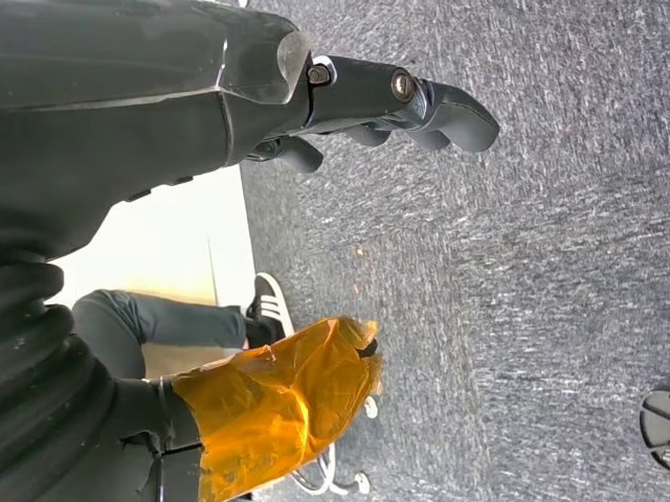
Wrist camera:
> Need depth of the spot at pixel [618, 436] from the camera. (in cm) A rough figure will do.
51 cm
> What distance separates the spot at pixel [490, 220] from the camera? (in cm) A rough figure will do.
63 cm
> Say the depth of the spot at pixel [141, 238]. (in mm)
1178 mm
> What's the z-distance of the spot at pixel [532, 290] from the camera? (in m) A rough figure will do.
0.59 m
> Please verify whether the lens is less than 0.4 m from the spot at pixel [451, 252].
no
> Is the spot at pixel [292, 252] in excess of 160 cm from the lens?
no
